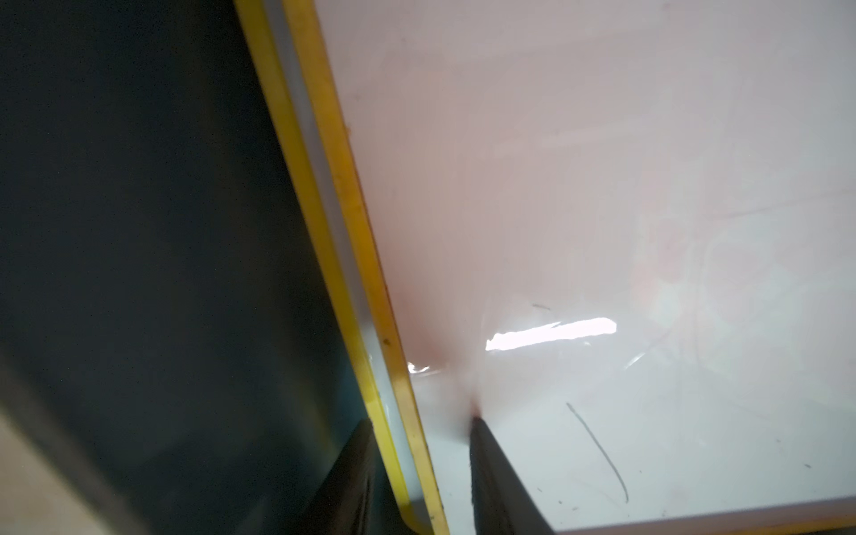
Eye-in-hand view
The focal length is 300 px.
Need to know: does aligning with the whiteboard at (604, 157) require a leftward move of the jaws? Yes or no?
no
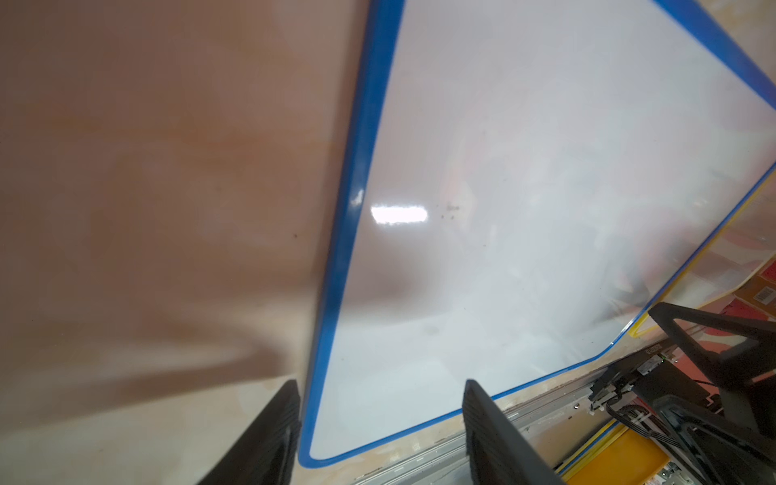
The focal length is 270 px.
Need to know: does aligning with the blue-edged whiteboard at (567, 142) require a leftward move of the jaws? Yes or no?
no
